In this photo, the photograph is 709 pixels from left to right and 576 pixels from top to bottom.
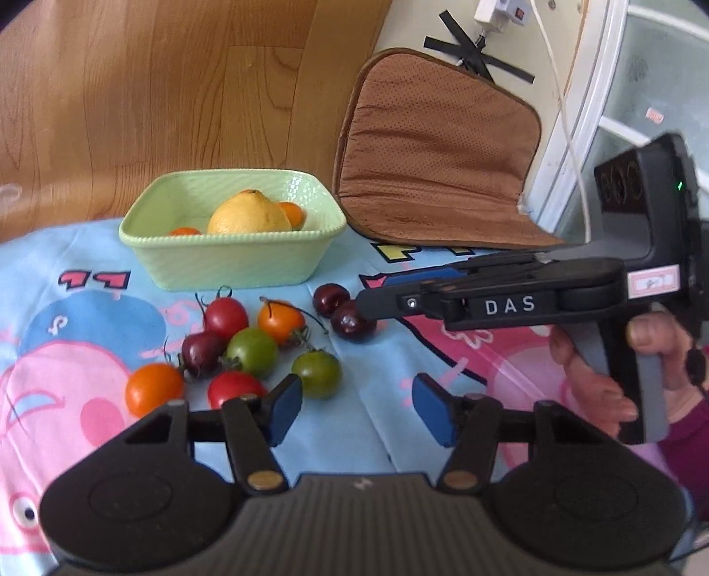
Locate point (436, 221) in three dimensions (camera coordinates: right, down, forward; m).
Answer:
(0.092, -0.104, 0.402)

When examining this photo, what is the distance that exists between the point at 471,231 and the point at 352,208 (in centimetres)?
15.3

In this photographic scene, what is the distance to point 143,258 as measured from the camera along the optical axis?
19.1cm

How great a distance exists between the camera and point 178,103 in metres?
0.287

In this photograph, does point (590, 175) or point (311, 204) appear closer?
point (311, 204)

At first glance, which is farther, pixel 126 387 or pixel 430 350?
pixel 430 350

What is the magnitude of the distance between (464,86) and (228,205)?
1.255ft

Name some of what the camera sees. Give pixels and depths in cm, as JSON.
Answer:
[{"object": "big yellow citrus", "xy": [248, 217], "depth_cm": 21.8}, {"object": "pale green basket", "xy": [231, 262], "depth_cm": 21.3}, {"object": "wooden panel", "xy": [177, 89], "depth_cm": 27.3}, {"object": "green tomato", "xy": [317, 375], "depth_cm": 16.5}, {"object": "brown cushion", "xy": [439, 169], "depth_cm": 46.8}]

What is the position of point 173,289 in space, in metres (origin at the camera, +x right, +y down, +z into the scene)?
(-0.143, -0.011, 0.220)

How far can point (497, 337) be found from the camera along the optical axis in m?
0.250

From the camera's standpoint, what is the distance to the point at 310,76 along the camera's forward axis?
0.330 metres

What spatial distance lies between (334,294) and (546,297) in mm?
143

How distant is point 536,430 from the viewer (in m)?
0.078

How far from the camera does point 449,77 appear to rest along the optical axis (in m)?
0.373

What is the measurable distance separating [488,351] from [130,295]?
276 mm

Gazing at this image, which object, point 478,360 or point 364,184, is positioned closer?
point 478,360

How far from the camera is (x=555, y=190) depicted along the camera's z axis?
0.549 meters

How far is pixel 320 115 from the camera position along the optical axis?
14.74 inches
